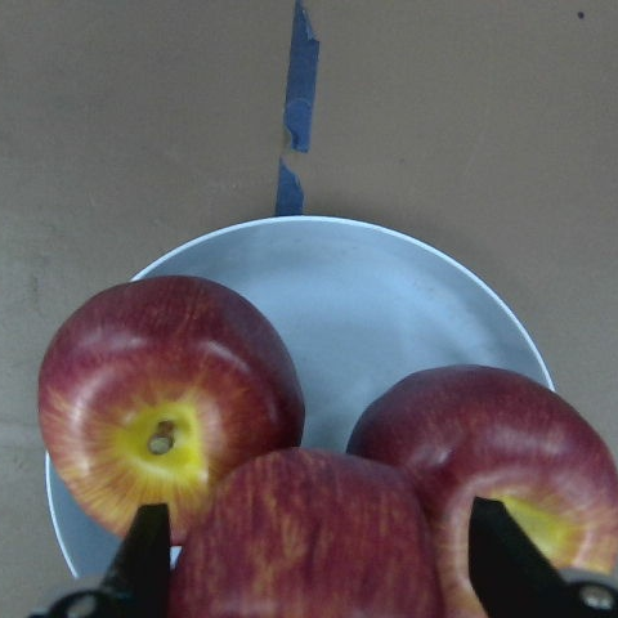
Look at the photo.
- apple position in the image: (301, 534)
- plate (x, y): (374, 290)
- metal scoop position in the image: No metal scoop in this image
